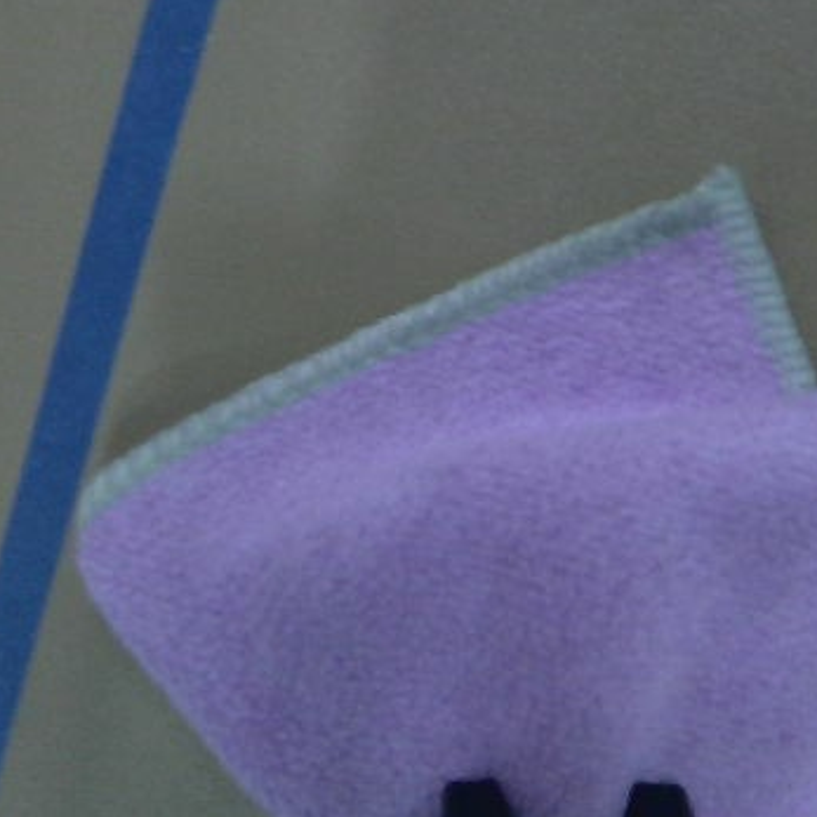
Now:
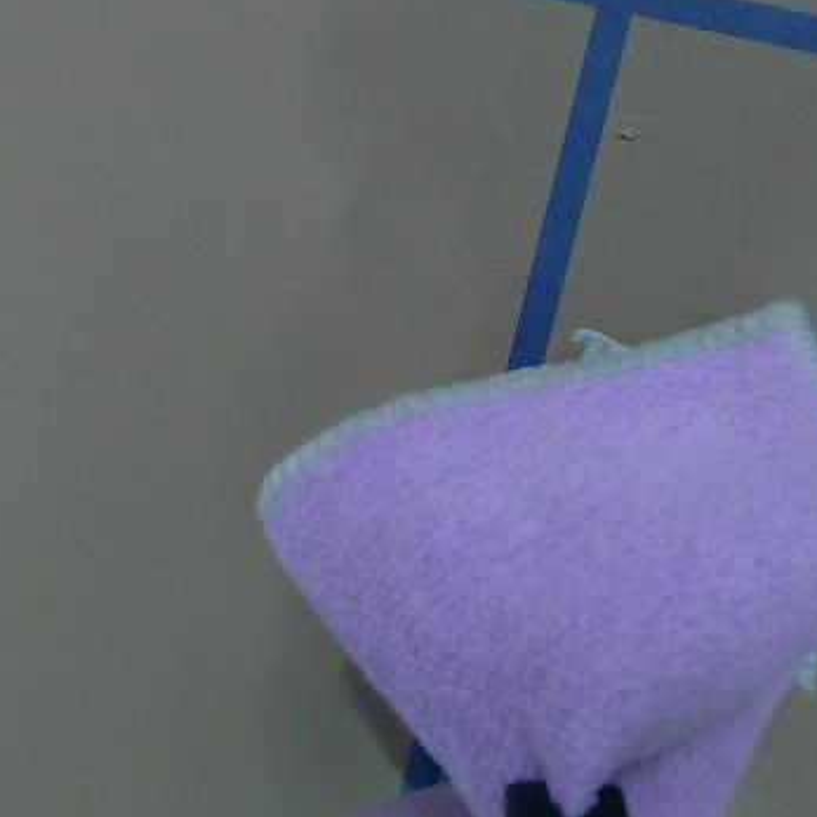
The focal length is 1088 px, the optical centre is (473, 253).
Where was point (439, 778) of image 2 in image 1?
out of view
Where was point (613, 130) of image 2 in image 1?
out of view
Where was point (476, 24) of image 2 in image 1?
out of view
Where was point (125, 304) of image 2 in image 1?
out of view
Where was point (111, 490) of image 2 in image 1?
out of view
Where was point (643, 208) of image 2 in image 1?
[324, 32]
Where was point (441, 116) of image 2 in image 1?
out of view
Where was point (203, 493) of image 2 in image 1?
out of view
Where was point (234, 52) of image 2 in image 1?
out of view
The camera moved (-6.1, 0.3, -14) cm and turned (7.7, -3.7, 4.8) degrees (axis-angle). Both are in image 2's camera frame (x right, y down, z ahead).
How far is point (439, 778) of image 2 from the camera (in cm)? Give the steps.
In image 1: out of view, so can't triangulate
Depth ≈ 32.3 cm
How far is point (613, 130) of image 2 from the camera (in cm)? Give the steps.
In image 1: out of view, so can't triangulate
Depth ≈ 30.4 cm
